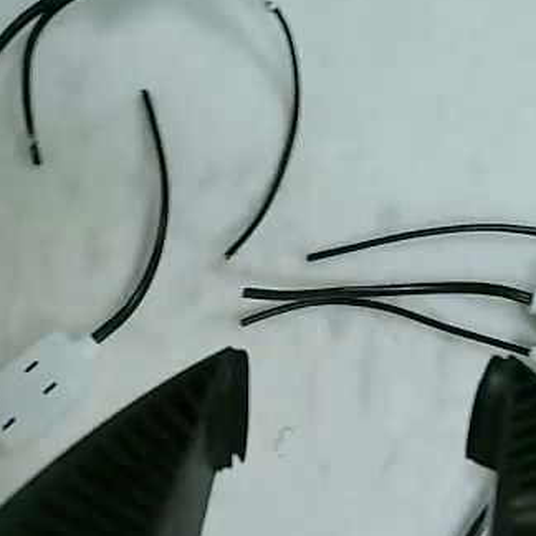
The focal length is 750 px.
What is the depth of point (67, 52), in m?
0.368
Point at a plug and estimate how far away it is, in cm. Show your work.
Position in the image: (33, 394)
Endpoints: (13, 361), (59, 419)
Size in the image = √((59 - 13)² + (419 - 361)²) = 74 px
True size ≈ 3.2 cm
Depth = focal length × true size / size in the image = 750 × 3.2 / 74 = 32.4 cm
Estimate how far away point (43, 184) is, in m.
0.355
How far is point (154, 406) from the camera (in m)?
0.117
